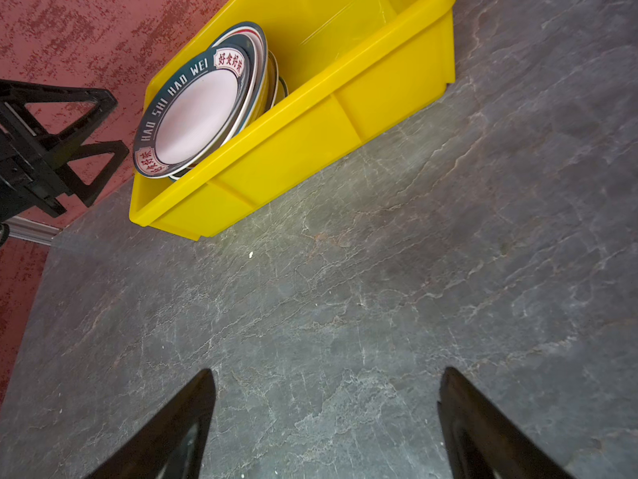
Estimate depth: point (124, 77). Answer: The depth is 16.8 in.
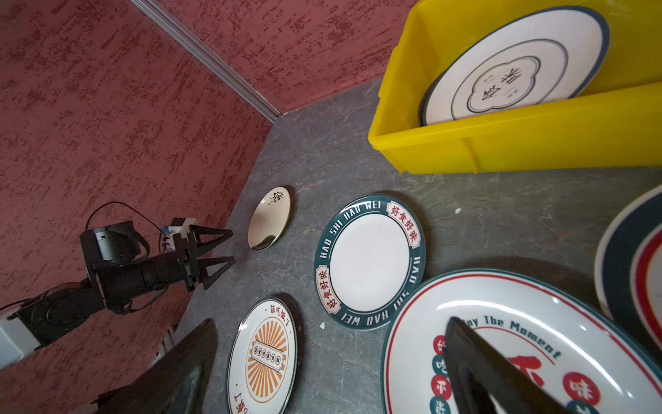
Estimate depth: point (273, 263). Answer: The depth is 19.5 in.
